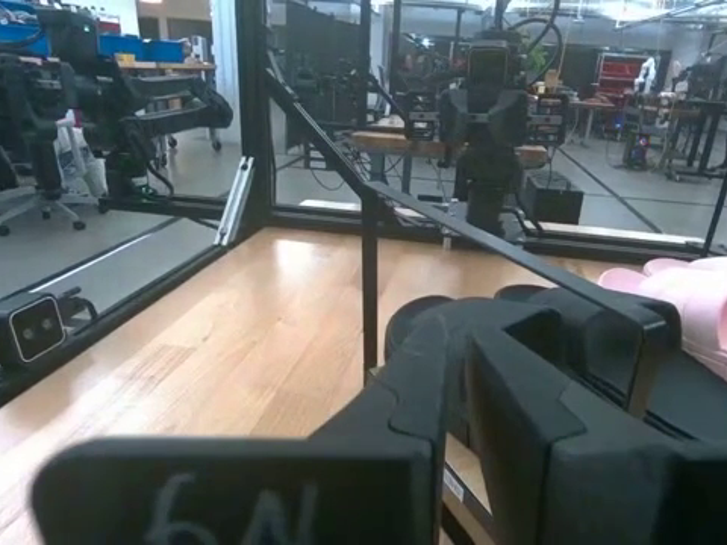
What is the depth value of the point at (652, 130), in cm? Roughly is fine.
~434 cm
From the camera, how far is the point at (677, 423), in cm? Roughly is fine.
~28 cm
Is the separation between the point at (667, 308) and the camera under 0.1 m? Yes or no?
no
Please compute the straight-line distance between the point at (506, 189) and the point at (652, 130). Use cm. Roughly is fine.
~456 cm
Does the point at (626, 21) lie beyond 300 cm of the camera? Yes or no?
yes
